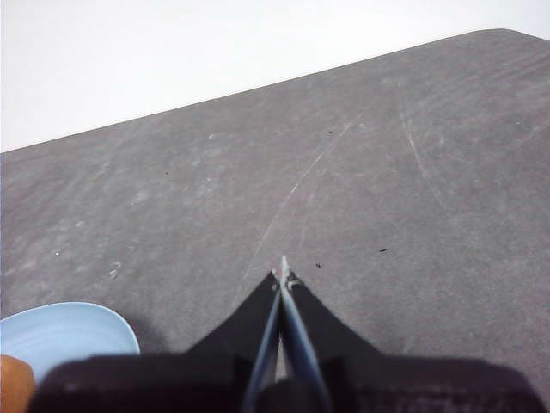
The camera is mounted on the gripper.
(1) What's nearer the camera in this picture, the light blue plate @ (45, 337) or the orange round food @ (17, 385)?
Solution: orange round food
